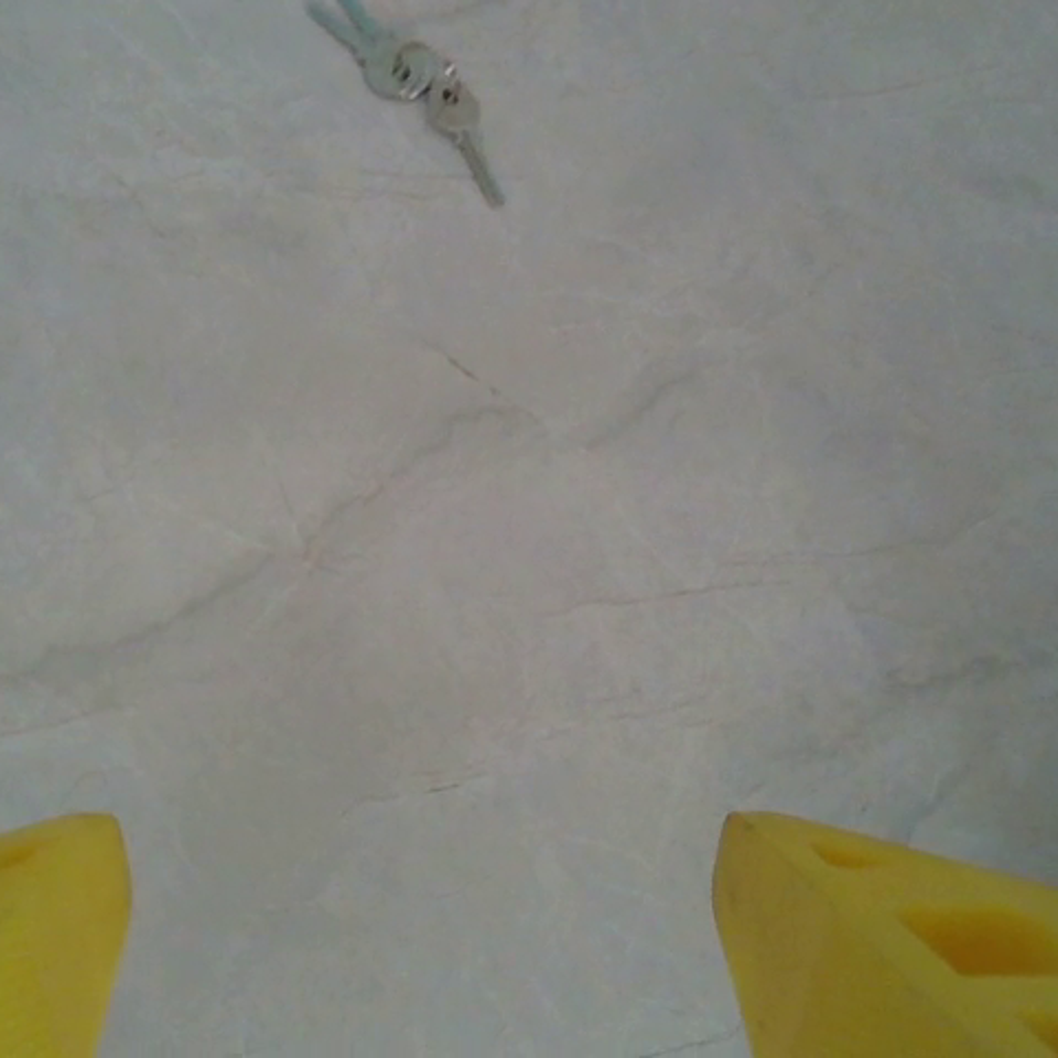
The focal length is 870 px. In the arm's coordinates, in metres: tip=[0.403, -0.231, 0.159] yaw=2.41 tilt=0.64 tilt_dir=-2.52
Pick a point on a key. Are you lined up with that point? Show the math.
Key: pixel (455, 111)
Spot straight below the gripper: (334, 754)
Gap right in the picture ≈ 0.033 m
Gap up in the picture ≈ 0.184 m
Picture right, in the arm's axes = (cos(yaw), sin(yaw)) = (cos(2.41), sin(2.41)) = (-0.744, 0.668)
Picture up, in the arm's axes = (-sin(yaw), cos(yaw)) = (-0.668, -0.744)
Move = gap right * picture right + gap up * picture up = 0.033 * (-0.744, 0.668) + 0.184 * (-0.668, -0.744) = (-0.147, -0.115) m
Goal = tip + move = (0.403, -0.231) + (-0.147, -0.115) = (0.256, -0.346) m
Length of the move = sqrt((-0.147)^2 + (-0.115)^2) = 0.187 m
Lined up (within 0.02 m)? 0.187 >= 0.02, so no
